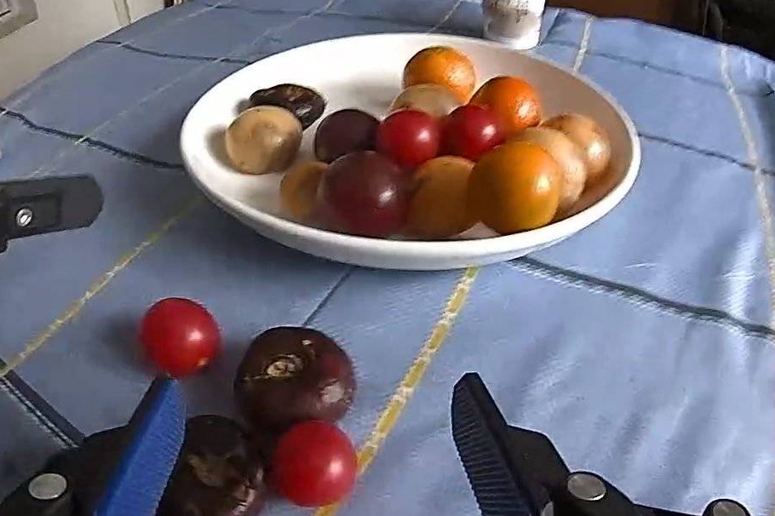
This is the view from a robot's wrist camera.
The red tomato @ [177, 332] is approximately 29 millimeters in width.
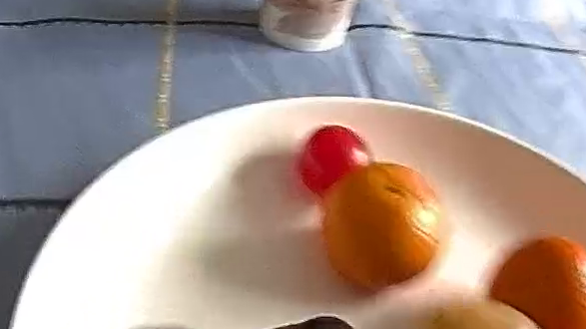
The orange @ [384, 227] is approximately 44 millimeters in width.
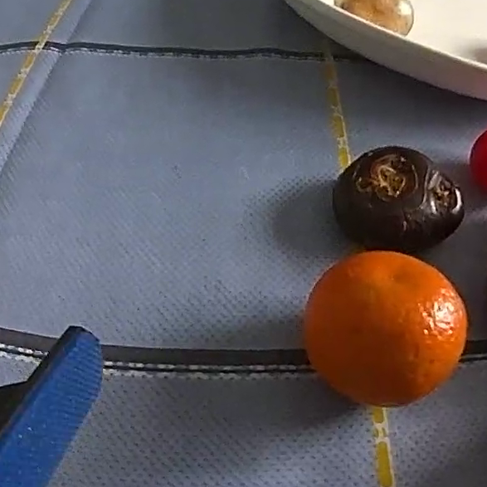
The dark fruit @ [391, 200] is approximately 43 millimeters in width.
